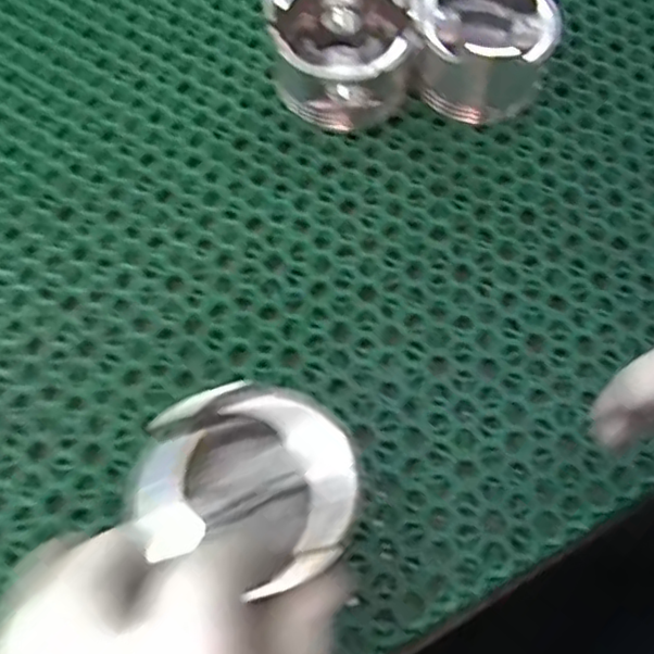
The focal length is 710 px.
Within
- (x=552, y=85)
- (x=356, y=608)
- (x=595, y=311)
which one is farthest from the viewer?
(x=552, y=85)

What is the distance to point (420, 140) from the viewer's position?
12.99 inches

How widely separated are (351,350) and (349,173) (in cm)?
8.4

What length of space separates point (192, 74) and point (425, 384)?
0.617 ft

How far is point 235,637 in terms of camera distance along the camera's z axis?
0.670 ft

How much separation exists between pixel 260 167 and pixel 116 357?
0.10 m

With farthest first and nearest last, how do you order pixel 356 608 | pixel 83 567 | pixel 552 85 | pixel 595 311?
pixel 552 85 > pixel 595 311 > pixel 356 608 > pixel 83 567

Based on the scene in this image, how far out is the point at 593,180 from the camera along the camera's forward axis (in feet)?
1.05

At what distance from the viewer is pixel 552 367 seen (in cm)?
29.5

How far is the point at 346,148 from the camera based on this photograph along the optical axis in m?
0.33

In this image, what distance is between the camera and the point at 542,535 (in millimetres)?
274

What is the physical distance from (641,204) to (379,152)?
0.409 ft

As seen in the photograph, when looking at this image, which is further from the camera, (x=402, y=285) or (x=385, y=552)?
(x=402, y=285)

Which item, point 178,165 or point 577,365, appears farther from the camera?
point 178,165

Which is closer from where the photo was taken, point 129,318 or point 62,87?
point 129,318

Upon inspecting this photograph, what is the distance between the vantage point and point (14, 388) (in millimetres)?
298

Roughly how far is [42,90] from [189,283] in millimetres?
126

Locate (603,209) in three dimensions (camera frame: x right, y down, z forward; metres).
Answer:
(0.128, -0.055, 0.315)

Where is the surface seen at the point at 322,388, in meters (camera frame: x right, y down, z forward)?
(-0.001, 0.024, 0.296)

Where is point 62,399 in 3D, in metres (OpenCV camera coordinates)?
(-0.104, 0.027, 0.297)

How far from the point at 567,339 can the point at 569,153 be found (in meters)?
0.09

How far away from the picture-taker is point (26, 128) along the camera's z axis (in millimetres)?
336

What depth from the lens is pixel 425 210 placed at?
0.32 meters
